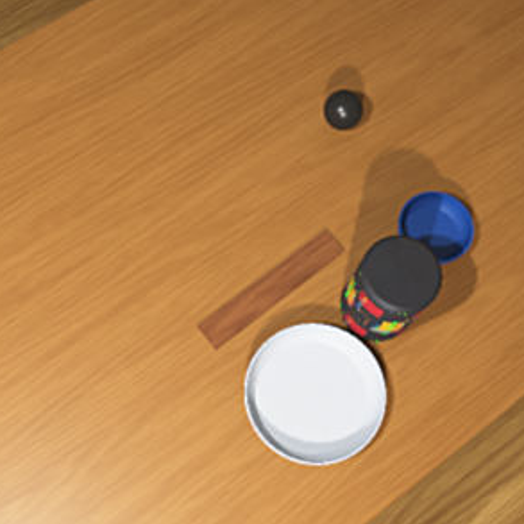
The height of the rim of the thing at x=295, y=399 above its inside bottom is 0.022 m.
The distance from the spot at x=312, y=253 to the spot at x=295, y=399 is 0.154 m.
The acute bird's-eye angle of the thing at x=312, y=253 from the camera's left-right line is 40°.
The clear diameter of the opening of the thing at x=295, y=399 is 0.132 m.
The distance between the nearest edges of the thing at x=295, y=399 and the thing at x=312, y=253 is 0.031 m.
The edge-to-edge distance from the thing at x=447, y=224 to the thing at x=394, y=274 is 0.027 m.
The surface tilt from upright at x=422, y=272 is 90°.
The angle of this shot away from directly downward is 21°.
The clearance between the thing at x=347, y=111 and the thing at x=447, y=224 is 0.099 m.
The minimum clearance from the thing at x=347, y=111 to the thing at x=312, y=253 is 0.111 m.
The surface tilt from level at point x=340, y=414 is 0°.
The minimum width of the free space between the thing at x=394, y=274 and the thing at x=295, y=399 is 0.010 m.
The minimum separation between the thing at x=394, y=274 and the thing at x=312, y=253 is 0.029 m.
